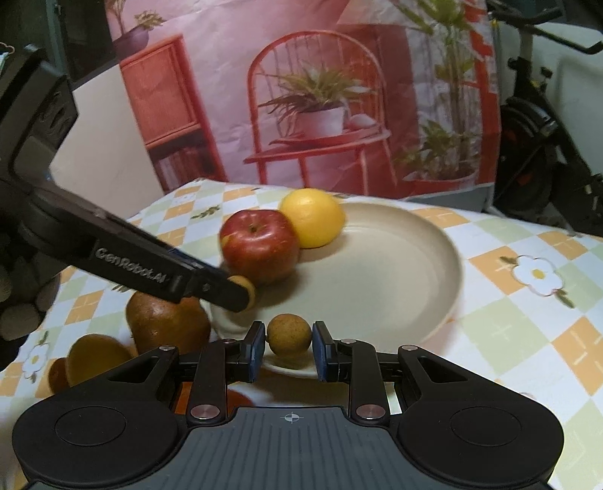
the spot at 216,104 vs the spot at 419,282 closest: the spot at 419,282
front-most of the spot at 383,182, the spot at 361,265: the spot at 361,265
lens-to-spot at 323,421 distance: 5.6 cm
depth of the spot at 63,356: 22.2 cm
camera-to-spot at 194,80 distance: 63.6 cm
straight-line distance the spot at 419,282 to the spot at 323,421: 17.5 cm
